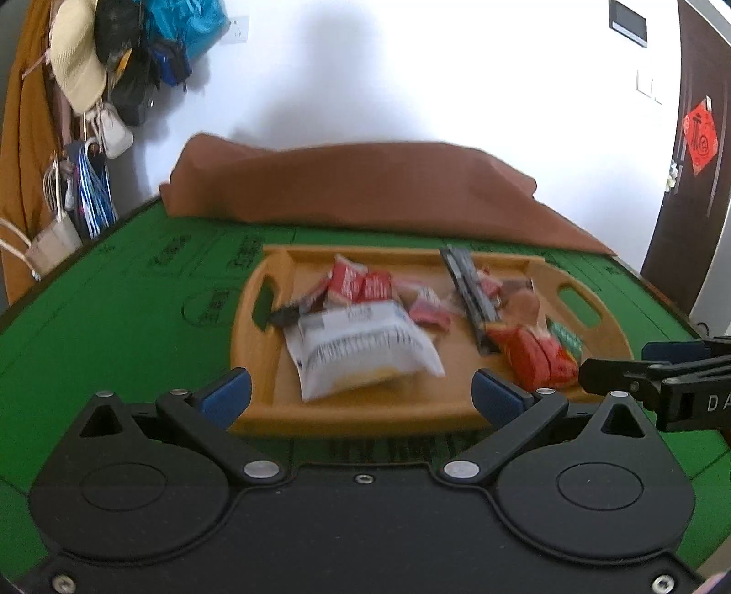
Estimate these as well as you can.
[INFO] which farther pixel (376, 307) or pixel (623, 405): pixel (376, 307)
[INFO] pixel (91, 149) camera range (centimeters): 59
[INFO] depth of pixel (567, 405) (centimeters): 8
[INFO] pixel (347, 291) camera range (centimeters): 32
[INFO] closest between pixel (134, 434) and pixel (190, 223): pixel (134, 434)
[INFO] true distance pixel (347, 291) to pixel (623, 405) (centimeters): 27
